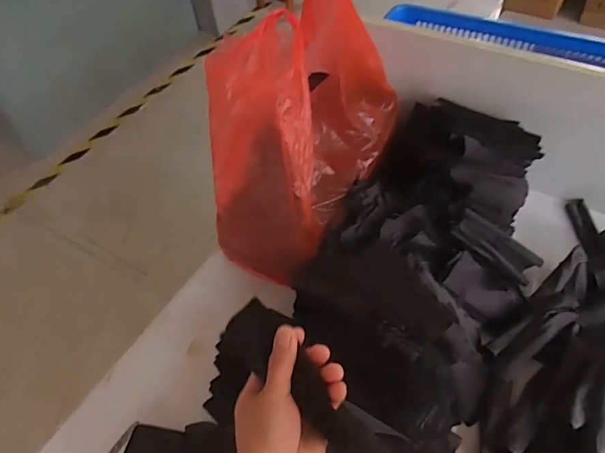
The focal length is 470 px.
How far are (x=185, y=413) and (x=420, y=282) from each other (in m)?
0.387

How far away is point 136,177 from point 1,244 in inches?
24.17

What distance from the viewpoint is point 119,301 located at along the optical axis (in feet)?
6.763

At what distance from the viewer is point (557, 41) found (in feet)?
3.616

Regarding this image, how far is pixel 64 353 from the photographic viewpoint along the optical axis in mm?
2014

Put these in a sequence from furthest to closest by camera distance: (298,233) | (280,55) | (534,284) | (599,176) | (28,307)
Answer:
(28,307), (599,176), (534,284), (298,233), (280,55)

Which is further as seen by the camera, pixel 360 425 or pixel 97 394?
pixel 97 394

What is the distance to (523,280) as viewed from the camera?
0.714 metres

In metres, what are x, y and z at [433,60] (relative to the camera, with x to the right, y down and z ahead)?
(0.227, -0.288, 0.808)

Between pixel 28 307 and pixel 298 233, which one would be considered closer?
pixel 298 233

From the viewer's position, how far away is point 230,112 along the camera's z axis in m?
0.633

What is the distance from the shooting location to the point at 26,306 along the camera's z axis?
78.43 inches

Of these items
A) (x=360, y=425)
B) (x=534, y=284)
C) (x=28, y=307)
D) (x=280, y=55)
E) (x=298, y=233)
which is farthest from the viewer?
(x=28, y=307)

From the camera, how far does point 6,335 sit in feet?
6.499

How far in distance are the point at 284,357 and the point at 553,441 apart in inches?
15.70

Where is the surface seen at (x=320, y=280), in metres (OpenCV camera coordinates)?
(0.024, 0.072, 0.615)

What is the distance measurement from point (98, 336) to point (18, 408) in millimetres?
410

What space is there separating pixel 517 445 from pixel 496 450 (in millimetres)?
36

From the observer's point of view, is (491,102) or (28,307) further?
(28,307)

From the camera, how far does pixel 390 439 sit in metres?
0.507

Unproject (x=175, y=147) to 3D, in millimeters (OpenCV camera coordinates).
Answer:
(-608, -381, 2248)

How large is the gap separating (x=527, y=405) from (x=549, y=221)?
0.339 meters

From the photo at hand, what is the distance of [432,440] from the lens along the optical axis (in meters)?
0.558
